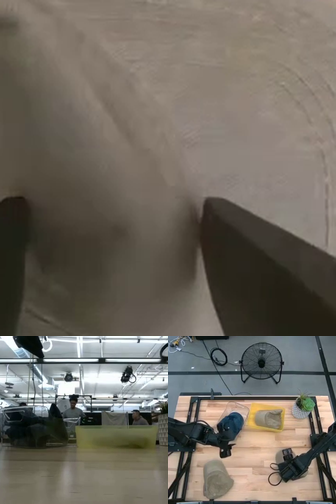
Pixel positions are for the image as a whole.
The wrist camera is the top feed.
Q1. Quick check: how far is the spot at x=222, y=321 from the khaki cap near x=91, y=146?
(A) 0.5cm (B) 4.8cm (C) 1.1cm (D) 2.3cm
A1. (B) 4.8cm

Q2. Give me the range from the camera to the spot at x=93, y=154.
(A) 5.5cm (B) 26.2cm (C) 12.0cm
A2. (C) 12.0cm

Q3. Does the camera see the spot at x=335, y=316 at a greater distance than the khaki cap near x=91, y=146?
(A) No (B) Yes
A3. (A) No

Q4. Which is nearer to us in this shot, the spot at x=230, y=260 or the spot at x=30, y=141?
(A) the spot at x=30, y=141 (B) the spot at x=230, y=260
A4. (B) the spot at x=230, y=260

